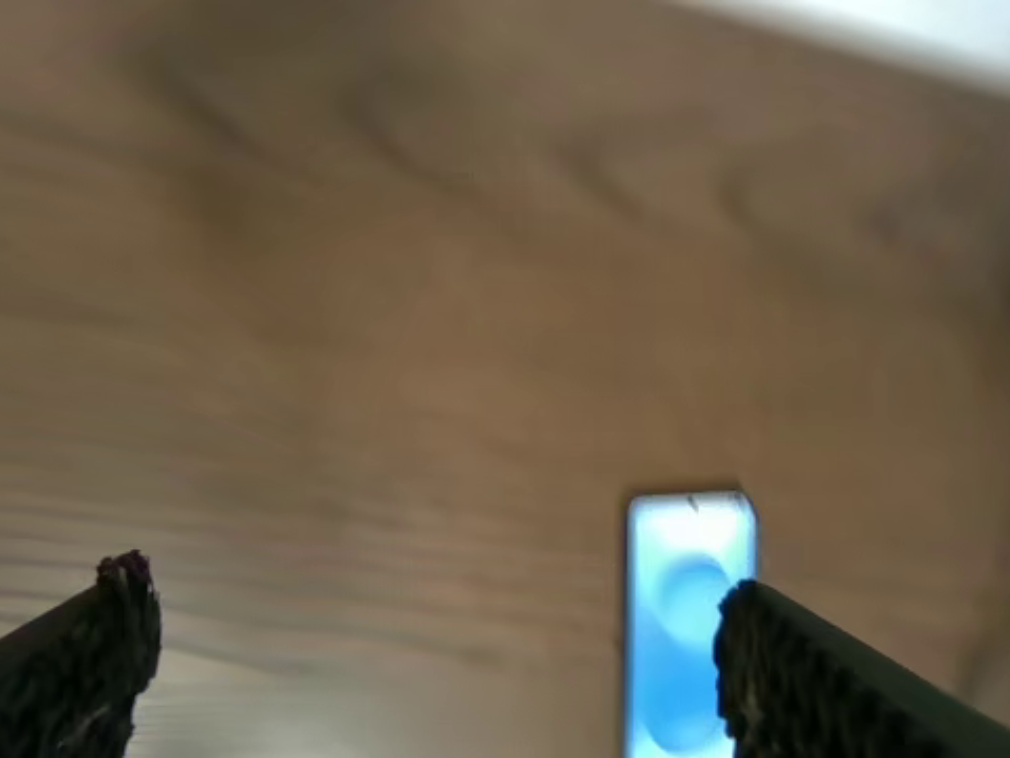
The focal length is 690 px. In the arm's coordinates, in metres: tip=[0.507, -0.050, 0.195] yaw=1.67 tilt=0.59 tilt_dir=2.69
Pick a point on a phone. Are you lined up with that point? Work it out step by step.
Phone: at (689, 527)
Where the gripper would land: (276, 477)
Error right in the picture ~ 0.198 m
Error up in the picture ~ -0.028 m
Picture right, in the arm's axes = (cos(yaw), sin(yaw)) = (cos(1.67), sin(1.67)) = (-0.099, 0.995)
Picture up, in the arm's axes = (-sin(yaw), cos(yaw)) = (-0.995, -0.099)
Move = error right * picture right + error up * picture up = 0.198 * (-0.099, 0.995) + (-0.028) * (-0.995, -0.099) = (0.008, 0.200) m
New position = tip + move = (0.507, -0.050) + (0.008, 0.200) = (0.515, 0.150) m
Distance to move = sqrt(0.008**2 + 0.200**2) = 0.200 m
Lined up (within 0.02 m)? 0.200 >= 0.02, so no
